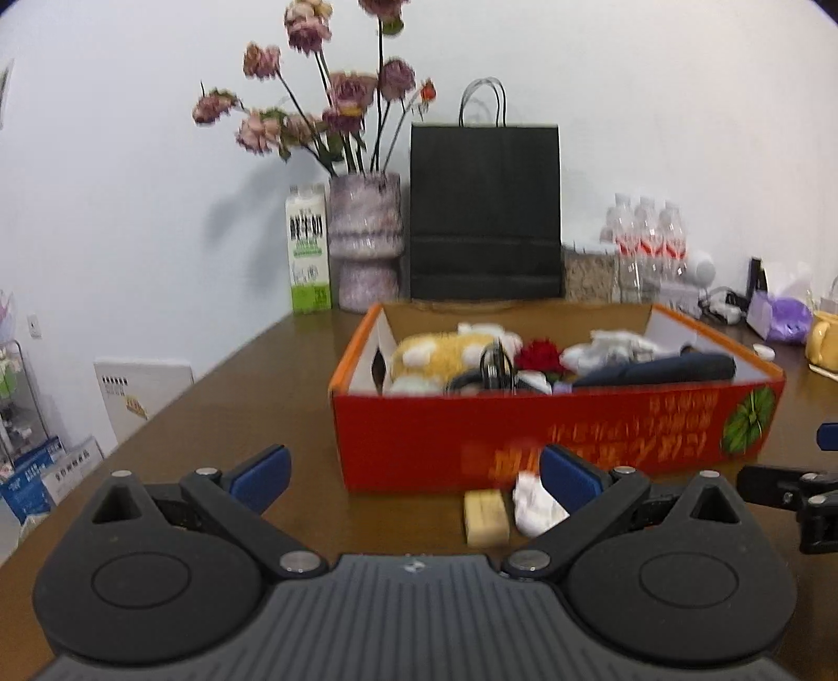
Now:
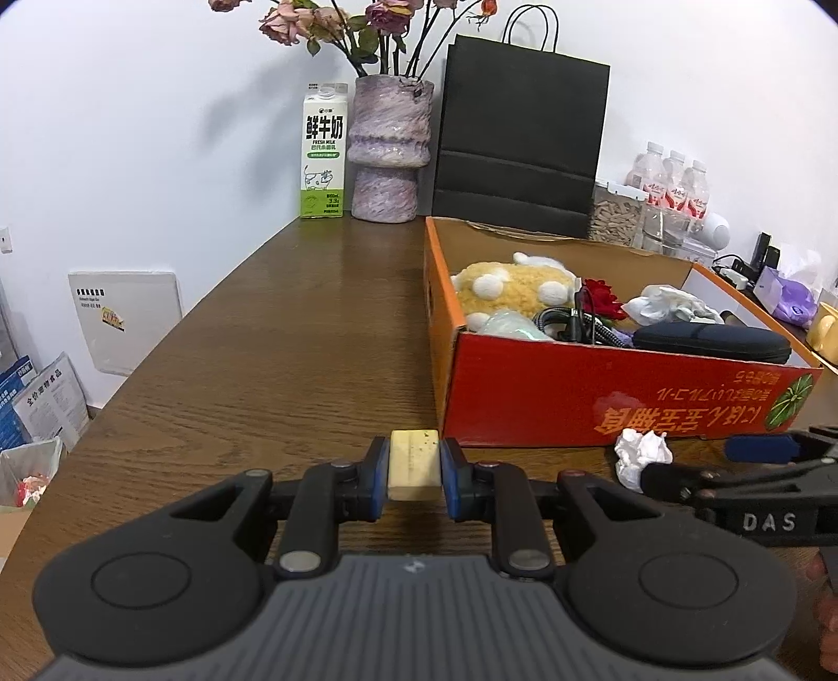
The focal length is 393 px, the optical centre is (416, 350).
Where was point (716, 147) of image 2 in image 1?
[687, 182]
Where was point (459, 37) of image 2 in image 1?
[414, 127]
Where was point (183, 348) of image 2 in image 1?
[170, 421]
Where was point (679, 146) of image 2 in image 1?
[653, 191]
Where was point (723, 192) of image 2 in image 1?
[702, 227]
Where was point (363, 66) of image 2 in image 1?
[333, 166]
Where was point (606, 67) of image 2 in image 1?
[554, 129]
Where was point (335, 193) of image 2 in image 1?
[322, 287]
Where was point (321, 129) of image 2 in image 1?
[303, 228]
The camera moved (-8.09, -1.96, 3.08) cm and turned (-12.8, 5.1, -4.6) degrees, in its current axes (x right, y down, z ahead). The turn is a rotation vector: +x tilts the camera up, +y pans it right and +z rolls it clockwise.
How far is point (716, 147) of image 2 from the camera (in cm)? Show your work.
Match in image 1: (687, 182)
Lens distortion: too large to triangulate
Depth by eye ≈ 57.0 cm
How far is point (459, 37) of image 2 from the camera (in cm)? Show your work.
Match in image 1: (414, 127)
Lens distortion: too large to triangulate
Depth by eye ≈ 45.5 cm
